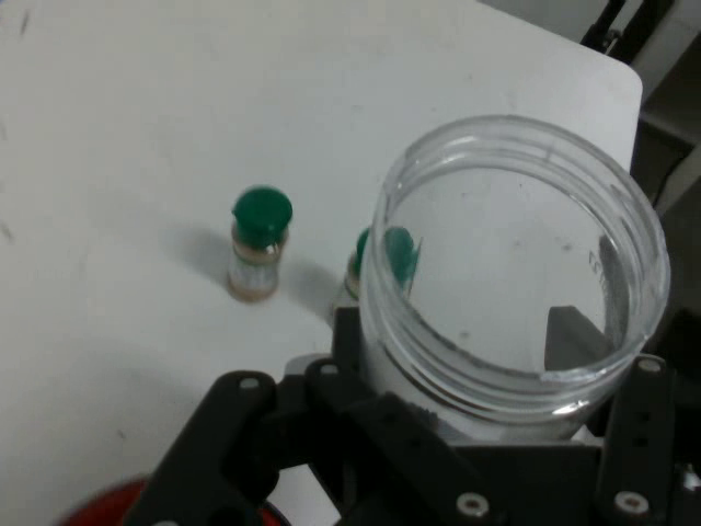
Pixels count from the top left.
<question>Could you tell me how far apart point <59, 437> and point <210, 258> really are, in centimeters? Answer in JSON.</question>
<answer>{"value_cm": 16.1}</answer>
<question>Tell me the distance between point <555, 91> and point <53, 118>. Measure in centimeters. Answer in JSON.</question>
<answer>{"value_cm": 47.1}</answer>
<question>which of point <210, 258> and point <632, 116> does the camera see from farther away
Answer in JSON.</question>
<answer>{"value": "point <632, 116>"}</answer>
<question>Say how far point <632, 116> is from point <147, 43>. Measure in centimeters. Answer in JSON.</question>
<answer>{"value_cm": 47.7}</answer>
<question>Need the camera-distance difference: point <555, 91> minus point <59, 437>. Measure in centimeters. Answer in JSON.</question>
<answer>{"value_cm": 25.7}</answer>
